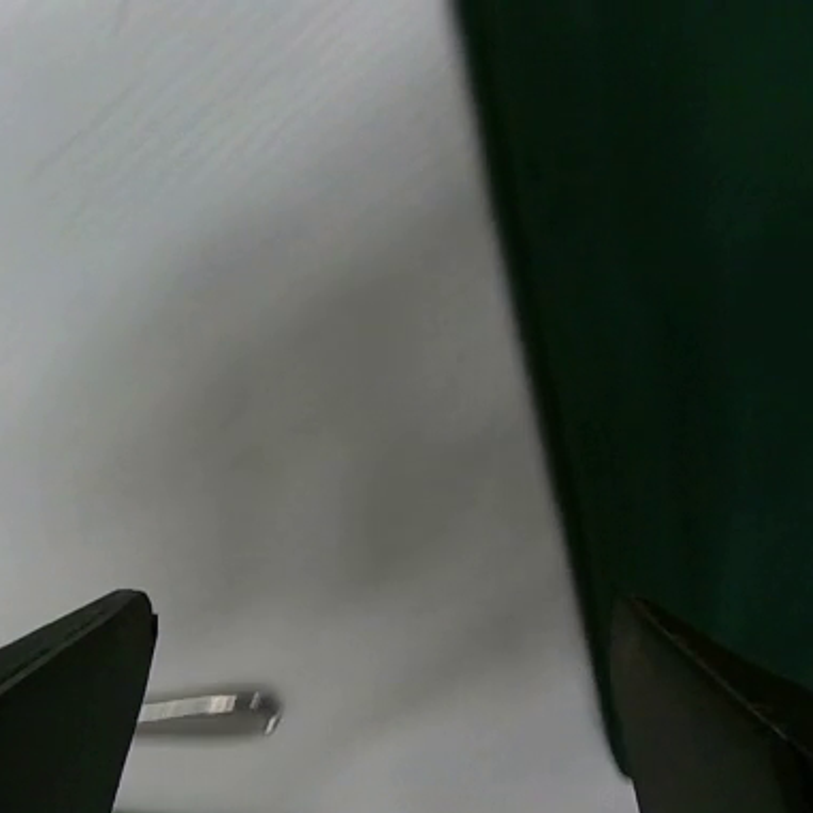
Find: distance between gripper tips and the dark green cloth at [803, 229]. 0.129 m.
